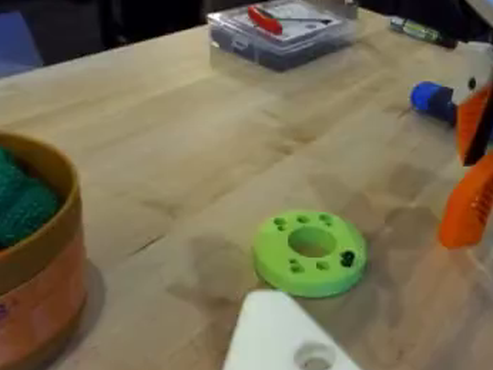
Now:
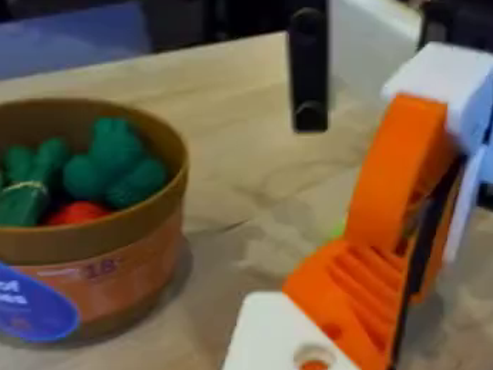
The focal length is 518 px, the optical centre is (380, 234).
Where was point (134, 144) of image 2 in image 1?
[13, 172]
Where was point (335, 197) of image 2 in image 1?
[256, 198]
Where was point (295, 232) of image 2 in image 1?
[217, 242]
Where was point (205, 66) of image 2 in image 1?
[99, 75]
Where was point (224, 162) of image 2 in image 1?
[131, 177]
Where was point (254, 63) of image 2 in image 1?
[153, 66]
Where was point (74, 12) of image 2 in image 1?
out of view
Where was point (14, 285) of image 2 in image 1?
out of view
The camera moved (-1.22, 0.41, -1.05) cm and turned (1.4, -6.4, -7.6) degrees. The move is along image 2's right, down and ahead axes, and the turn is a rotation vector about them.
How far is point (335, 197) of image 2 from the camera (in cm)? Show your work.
In image 1: (256, 198)
Lens distortion: small
With the camera's turn undone = (256, 198) rotated by (-1.4, 6.4, 7.6) degrees = (321, 199)
Shift in x = 321 - 335 = -14 px
Pixels from centre = 321 - 380 = -59 px
Depth = (focal length * move right - pixels from centre * move ahead) / shift = (518 * (-1.22) - (-59) * (-1.05)) / (-14) = (-631.96 - 61.95) / (-14) = -693.91 / (-14) = 49.6 cm
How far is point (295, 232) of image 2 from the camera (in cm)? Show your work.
In image 1: (217, 242)
Lens distortion: small
With the camera's turn undone = (217, 242) rotated by (-1.4, 6.4, 7.6) degrees = (278, 237)
Shift in x = 278 - 295 = -17 px
Pixels from centre = 278 - 380 = -102 px
Depth = (focal length * move right - pixels from centre * move ahead) / shift = (518 * (-1.22) - (-102) * (-1.05)) / (-17) = (-631.96 - 107.1) / (-17) = -739.06 / (-17) = 43.5 cm
